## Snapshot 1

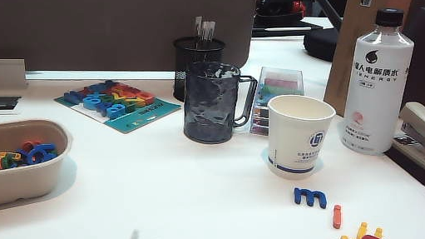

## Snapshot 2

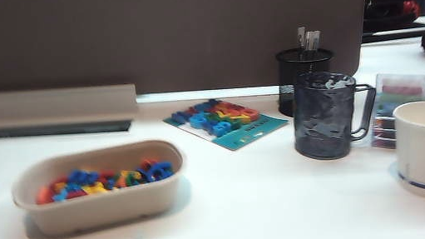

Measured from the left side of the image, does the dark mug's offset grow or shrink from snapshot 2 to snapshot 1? Shrink.
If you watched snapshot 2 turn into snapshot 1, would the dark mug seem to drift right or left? Left.
